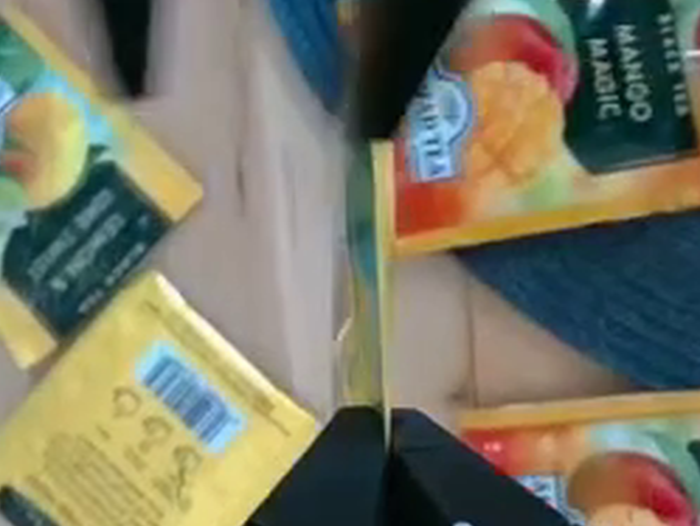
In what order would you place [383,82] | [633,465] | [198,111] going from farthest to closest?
[198,111] > [633,465] > [383,82]

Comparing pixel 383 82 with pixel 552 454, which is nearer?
pixel 383 82

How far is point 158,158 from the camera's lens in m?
0.227

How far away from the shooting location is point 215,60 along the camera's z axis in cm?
22.9

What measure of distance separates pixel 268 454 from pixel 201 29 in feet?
0.347

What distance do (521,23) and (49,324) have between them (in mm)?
134

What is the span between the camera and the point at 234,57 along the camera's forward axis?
22.8 centimetres

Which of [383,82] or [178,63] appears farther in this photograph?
[178,63]

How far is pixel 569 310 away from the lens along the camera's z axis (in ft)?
0.696

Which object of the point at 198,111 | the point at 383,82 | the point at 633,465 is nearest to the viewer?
the point at 383,82

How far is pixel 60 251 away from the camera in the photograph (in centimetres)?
22.7

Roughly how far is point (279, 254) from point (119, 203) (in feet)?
0.138

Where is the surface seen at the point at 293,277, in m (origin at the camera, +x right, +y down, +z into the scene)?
(-0.014, 0.004, 0.222)

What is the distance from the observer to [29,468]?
0.224 meters

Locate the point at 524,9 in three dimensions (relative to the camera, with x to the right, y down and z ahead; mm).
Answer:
(40, -58, 215)

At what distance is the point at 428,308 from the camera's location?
21.7 cm

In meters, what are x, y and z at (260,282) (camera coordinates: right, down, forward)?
(-0.022, 0.005, 0.222)

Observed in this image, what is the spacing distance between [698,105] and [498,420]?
0.272 feet

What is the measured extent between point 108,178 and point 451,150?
8.4cm

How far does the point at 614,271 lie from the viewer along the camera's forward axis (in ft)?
0.694

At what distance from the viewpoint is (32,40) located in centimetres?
23.4

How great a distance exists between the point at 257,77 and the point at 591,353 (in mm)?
103

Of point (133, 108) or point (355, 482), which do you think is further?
point (133, 108)
